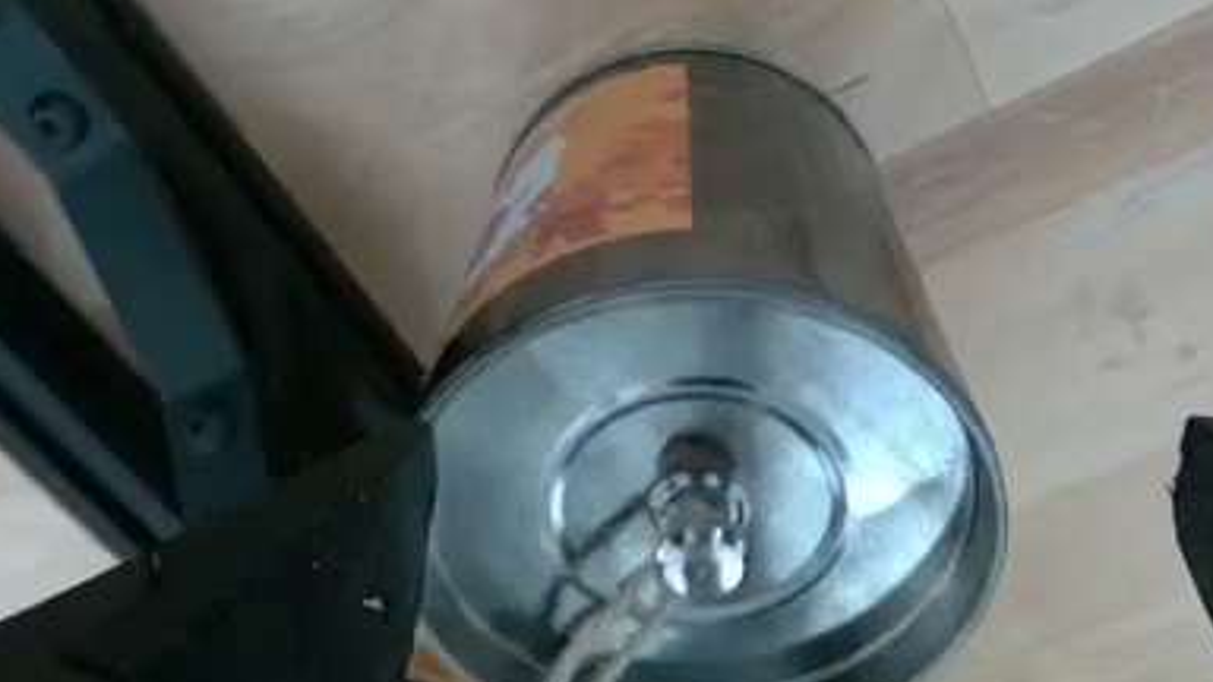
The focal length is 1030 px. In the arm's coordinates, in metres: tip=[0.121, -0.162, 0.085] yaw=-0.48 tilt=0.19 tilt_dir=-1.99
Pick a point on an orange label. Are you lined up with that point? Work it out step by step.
Orange label: pixel (598, 178)
Where the gripper would land: (782, 359)
Gap right in the image: about -0.025 m
Gap up in the image: about 0.009 m
Image right, in the arm's axes = (cos(yaw), sin(yaw)) = (cos(-0.48), sin(-0.48)) = (0.887, -0.462)
Image up, in the arm's axes = (-sin(yaw), cos(yaw)) = (0.462, 0.887)
Move = gap right * image right + gap up * image up = -0.025 * (0.887, -0.462) + 0.009 * (0.462, 0.887) = (-0.018, 0.020) m
Target = tip + move = (0.121, -0.162) + (-0.018, 0.020) = (0.103, -0.142) m
Distance to move = sqrt((-0.018)^2 + 0.020^2) = 0.027 m
Lined up (within 0.02 m)? 0.027 >= 0.02, so no
